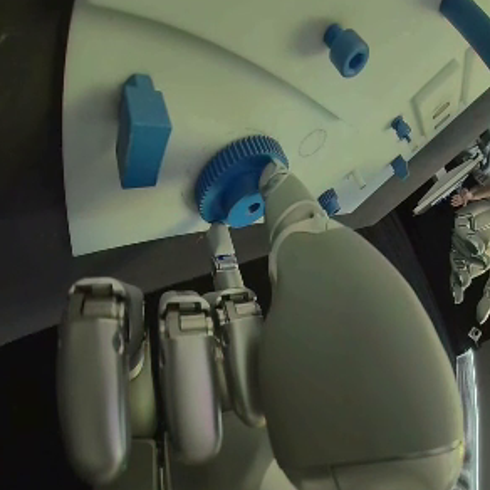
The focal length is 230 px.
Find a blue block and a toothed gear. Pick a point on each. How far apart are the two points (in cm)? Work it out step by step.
Blue block: at (143, 131), depth ≈ 5.2 cm
Toothed gear: at (227, 185), depth ≈ 12.3 cm
Gap in the image plane ≈ 1.1 cm
Depth gap = 12.3 - 5.2 = 7.1 cm
Total distance = √(gap in the image plane² + depth gap²) = √(1.1² + 7.1²) = 7.2 cm
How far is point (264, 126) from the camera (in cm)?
11.4
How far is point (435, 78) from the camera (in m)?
0.141
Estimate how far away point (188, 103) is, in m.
0.078
